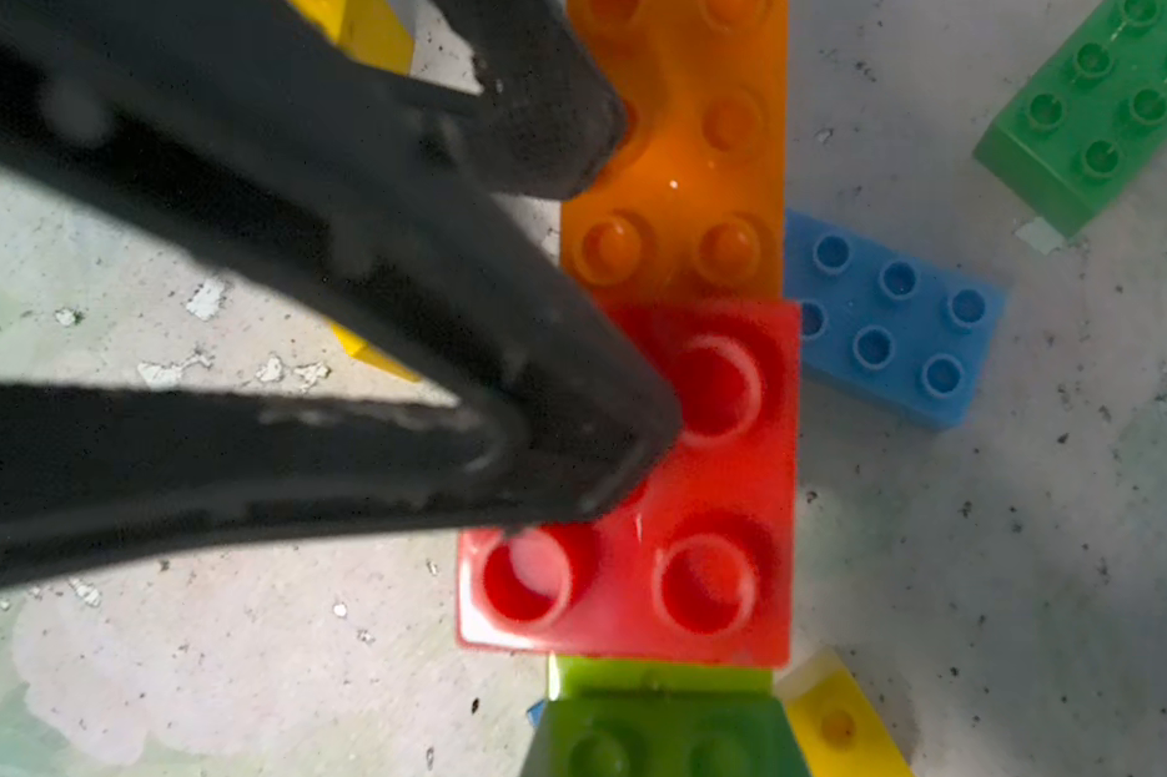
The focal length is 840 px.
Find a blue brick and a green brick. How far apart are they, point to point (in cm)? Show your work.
Blue brick: at (895, 321), depth ≈ 19.7 cm
Green brick: at (1102, 102), depth ≈ 20.3 cm
Difference in the image plane ≈ 7.1 cm
Depth difference = 20.3 - 19.7 = 0.6 cm
Total distance = √(difference in the image plane² + depth difference²) = √(7.1² + 0.6²) = 7.1 cm
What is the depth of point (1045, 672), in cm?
19.9
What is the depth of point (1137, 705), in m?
0.20
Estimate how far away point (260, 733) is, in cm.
21.6
